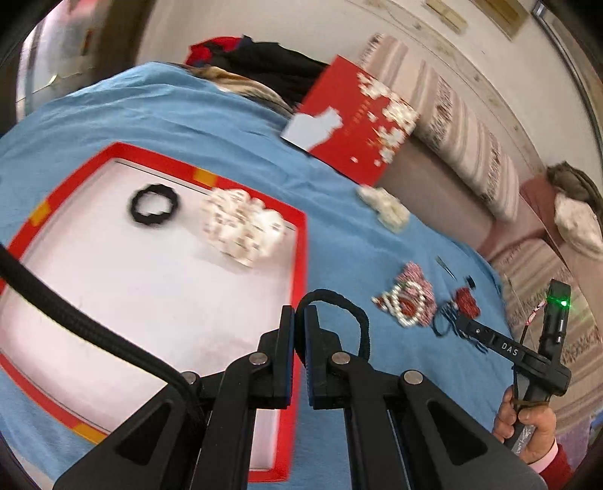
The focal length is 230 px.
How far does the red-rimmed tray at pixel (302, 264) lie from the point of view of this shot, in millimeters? 221
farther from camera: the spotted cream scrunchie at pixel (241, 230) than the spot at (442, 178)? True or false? false
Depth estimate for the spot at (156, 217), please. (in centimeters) 18.4
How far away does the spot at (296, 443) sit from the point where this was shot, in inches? 5.4
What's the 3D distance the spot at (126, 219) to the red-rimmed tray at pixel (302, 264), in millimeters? 179
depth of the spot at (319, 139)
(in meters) 0.445
